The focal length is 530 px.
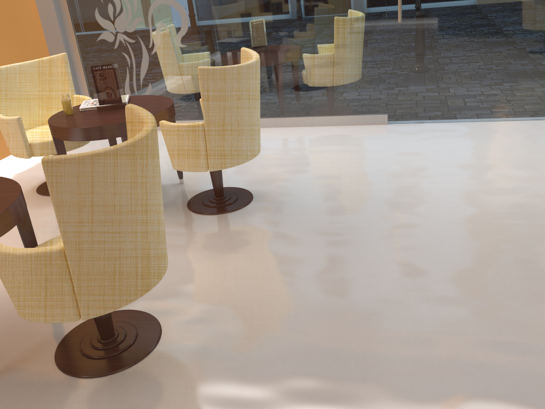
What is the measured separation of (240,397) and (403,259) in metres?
1.24

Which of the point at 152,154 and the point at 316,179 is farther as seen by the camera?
the point at 316,179

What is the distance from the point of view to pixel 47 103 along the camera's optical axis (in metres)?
4.52

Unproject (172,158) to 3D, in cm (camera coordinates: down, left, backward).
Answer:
(-30, 65, -346)

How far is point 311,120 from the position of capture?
5.34m

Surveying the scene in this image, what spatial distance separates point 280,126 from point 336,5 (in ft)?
4.24

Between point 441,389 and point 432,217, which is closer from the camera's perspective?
point 441,389

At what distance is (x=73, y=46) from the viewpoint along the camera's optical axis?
562 cm

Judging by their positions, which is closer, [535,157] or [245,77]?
[245,77]

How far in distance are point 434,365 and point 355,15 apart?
3604 millimetres

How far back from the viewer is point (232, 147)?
11.1 feet

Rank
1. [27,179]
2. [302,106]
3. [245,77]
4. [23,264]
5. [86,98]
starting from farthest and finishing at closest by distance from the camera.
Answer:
[302,106] → [27,179] → [86,98] → [245,77] → [23,264]

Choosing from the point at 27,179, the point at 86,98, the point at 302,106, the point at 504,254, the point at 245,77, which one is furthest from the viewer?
the point at 302,106

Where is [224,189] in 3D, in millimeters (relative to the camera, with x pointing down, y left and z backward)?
(-111, 359, -4021)

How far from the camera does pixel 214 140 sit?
3316 millimetres

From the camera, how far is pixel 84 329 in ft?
8.44

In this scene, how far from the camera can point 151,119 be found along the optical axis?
2169 mm

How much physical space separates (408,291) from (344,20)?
3.11 metres

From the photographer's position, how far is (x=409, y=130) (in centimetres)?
492

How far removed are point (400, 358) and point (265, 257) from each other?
109cm

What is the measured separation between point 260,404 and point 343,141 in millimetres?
3174

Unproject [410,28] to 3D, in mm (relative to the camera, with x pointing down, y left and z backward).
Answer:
(-1584, -1243, -4768)

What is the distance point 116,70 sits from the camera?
12.2ft
